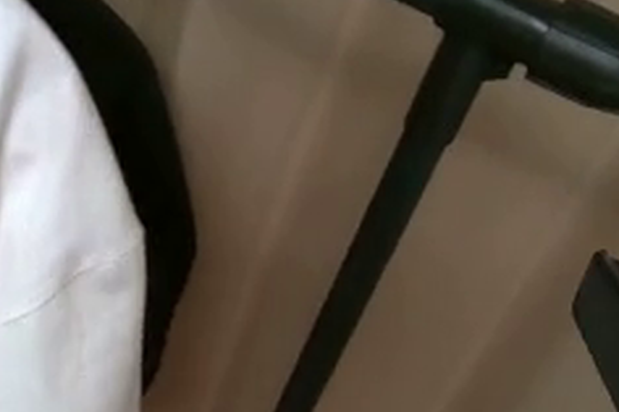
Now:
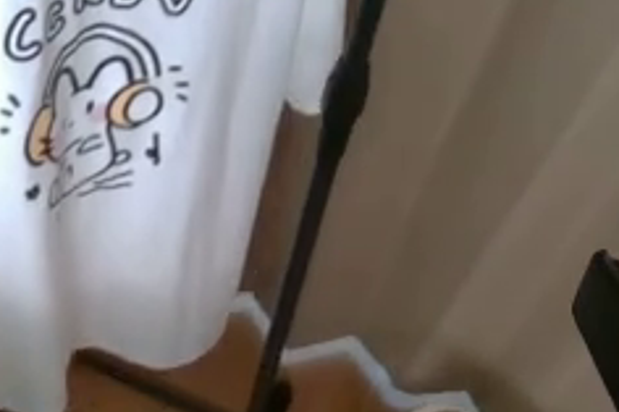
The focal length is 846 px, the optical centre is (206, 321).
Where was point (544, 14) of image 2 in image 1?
out of view
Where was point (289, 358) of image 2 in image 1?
out of view
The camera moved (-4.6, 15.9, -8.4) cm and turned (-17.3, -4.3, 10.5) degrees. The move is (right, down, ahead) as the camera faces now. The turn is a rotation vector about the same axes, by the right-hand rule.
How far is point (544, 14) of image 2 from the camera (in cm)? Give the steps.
In image 1: out of view, so can't triangulate
Depth by eye ≈ 82.3 cm
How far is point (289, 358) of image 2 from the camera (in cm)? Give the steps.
In image 1: out of view, so can't triangulate
Depth by eye ≈ 146.6 cm
